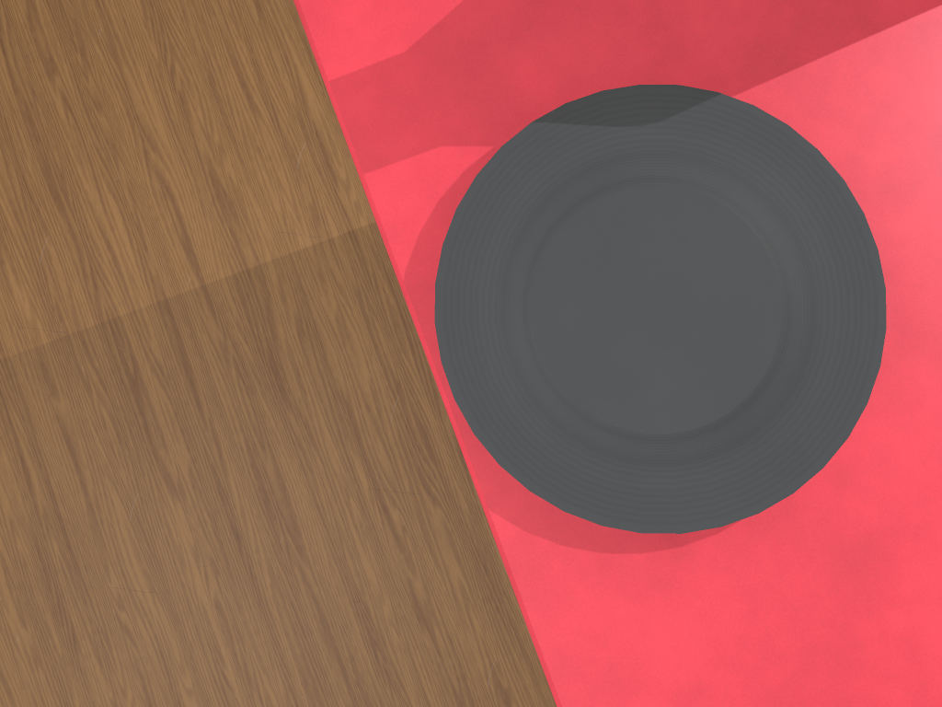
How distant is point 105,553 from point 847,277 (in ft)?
3.320

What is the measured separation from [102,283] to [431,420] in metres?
0.392

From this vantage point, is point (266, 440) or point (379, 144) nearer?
point (379, 144)

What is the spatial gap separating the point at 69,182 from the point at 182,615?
49.1 cm

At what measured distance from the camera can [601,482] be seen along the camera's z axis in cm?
48.2

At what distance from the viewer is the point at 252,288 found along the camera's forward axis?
4.364ft

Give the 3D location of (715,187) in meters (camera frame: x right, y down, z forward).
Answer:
(0.101, -0.068, 0.499)

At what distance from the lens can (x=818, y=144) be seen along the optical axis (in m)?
0.507

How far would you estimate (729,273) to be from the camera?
1.632 feet

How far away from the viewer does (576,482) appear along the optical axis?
48.1 centimetres

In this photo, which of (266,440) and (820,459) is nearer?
(820,459)

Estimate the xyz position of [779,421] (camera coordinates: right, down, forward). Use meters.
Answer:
(0.124, 0.027, 0.486)

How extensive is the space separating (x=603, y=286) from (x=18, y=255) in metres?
1.005

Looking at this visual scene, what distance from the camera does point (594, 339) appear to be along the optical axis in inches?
19.48

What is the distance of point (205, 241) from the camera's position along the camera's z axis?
133.4 cm

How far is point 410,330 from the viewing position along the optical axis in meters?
1.327

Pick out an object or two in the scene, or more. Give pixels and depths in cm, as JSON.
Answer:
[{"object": "plate", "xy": [660, 308], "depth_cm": 49.6}]

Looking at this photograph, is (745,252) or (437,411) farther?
(437,411)
